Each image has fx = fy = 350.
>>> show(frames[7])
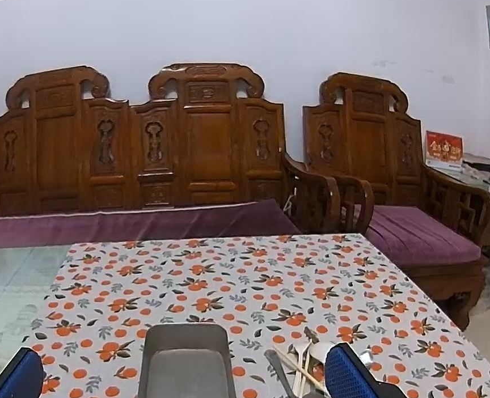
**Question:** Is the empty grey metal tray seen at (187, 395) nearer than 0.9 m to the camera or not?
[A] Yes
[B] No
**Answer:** [A] Yes

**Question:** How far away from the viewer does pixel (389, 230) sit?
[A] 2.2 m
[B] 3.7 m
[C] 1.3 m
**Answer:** [C] 1.3 m

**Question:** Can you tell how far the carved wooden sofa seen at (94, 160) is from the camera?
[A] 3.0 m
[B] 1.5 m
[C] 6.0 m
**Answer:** [B] 1.5 m

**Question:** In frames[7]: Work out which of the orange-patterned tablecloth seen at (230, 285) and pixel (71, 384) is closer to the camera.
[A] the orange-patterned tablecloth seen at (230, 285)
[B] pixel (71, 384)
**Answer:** [B] pixel (71, 384)

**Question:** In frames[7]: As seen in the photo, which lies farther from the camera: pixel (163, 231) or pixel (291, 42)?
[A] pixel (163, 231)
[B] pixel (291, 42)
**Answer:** [B] pixel (291, 42)

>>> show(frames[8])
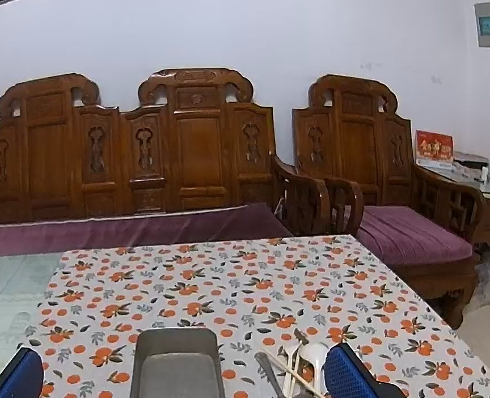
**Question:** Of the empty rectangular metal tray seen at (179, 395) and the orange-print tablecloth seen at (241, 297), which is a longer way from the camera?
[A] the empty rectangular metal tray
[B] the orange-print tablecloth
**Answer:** [B] the orange-print tablecloth

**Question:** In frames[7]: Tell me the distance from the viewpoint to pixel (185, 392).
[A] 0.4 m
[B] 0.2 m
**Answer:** [A] 0.4 m

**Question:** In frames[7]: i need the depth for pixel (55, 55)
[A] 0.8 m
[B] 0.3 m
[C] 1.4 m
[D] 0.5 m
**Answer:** [C] 1.4 m

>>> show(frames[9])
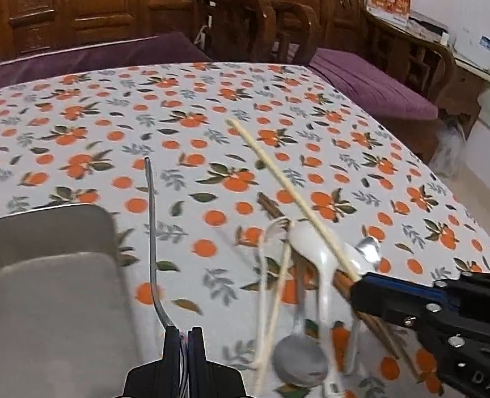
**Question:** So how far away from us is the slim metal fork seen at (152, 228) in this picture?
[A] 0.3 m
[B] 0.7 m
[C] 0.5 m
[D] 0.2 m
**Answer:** [A] 0.3 m

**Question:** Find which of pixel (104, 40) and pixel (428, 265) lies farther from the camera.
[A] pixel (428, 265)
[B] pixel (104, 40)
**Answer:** [B] pixel (104, 40)

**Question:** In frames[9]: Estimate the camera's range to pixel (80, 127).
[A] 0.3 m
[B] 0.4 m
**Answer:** [B] 0.4 m

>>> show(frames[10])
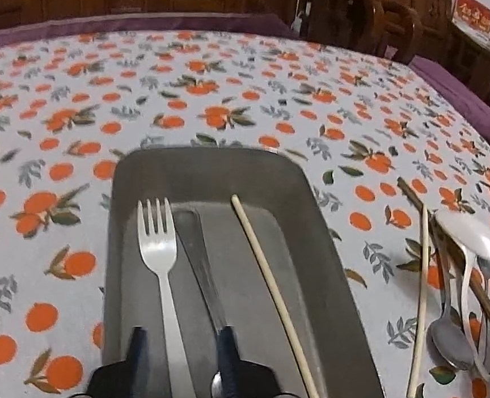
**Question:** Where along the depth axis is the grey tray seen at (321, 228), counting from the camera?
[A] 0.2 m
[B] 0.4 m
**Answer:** [A] 0.2 m

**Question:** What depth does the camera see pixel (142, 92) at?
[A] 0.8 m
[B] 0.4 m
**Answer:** [B] 0.4 m

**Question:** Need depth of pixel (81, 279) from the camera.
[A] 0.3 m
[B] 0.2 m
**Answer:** [B] 0.2 m

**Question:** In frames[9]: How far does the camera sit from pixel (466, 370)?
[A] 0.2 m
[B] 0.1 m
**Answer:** [B] 0.1 m

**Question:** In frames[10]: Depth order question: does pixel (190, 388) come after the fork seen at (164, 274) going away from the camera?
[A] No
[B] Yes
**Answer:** [A] No

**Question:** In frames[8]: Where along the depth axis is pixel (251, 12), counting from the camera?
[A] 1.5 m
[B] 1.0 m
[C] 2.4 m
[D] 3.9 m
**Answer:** [A] 1.5 m

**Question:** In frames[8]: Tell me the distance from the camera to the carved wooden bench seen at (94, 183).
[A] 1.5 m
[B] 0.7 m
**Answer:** [A] 1.5 m

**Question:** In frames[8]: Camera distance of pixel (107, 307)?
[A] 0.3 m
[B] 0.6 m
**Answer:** [B] 0.6 m

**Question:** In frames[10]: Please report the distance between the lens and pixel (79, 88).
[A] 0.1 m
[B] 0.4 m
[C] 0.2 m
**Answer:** [B] 0.4 m

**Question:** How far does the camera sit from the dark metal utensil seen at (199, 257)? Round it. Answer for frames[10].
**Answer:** 0.2 m

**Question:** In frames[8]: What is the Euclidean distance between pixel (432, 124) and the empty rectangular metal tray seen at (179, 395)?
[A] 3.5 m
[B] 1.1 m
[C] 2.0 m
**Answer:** [C] 2.0 m

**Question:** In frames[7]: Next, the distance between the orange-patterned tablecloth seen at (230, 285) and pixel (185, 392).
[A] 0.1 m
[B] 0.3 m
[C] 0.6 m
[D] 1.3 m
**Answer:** [B] 0.3 m

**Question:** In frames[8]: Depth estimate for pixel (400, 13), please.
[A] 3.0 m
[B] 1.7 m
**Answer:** [B] 1.7 m

